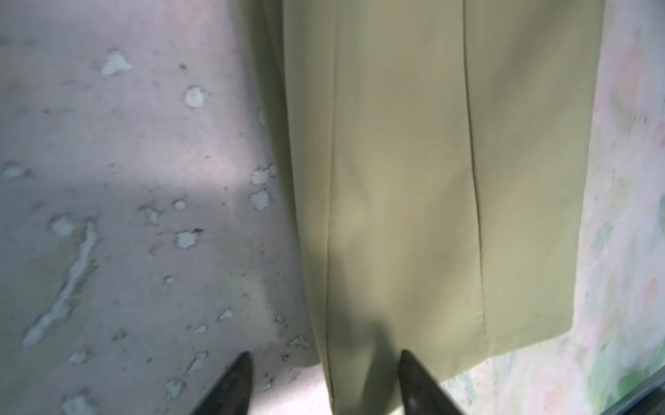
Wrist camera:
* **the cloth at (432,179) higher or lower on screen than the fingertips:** higher
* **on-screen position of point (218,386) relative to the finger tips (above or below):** below
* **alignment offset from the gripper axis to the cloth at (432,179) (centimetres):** 4.8 to the right; 5.5 up
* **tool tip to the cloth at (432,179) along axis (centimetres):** 3.9
